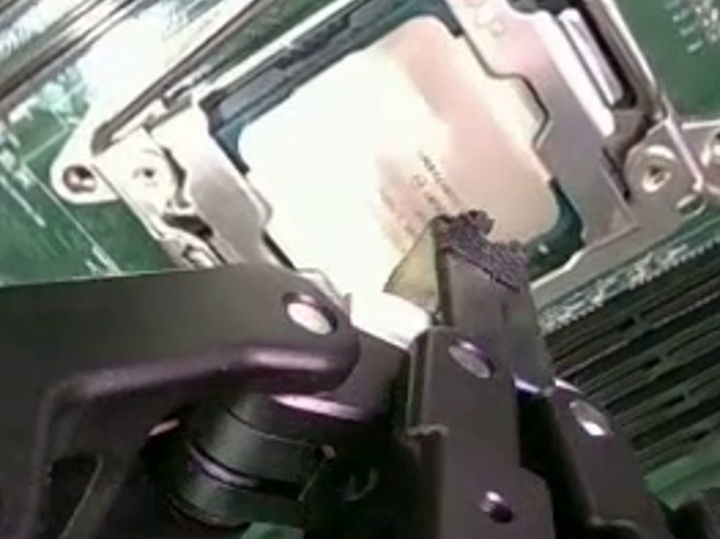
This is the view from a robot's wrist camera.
Question: Estimate the camera's range to the spot at pixel column 12, row 217. Report lengths in inches. Round it.
Answer: ~8 inches

Question: In this image, is the seated cpu near column 387, row 154 over 4 inches away from the camera? Reply YES or NO.
Answer: YES

Question: Range to the spot at pixel column 573, row 129 (inches)? Round it.
Answer: ~7 inches

Question: More than 20 inches between the camera and the spot at pixel column 294, row 231? Reply YES or NO.
Answer: NO

